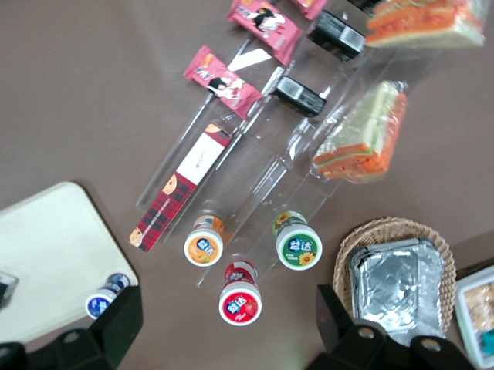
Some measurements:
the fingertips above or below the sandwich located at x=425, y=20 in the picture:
below
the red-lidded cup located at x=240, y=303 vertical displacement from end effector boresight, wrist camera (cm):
down by 12.4
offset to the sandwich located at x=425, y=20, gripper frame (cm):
right by 19.5, up by 20.7, forward by 18.8
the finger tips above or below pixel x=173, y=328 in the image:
above
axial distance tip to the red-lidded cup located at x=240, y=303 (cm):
20.7
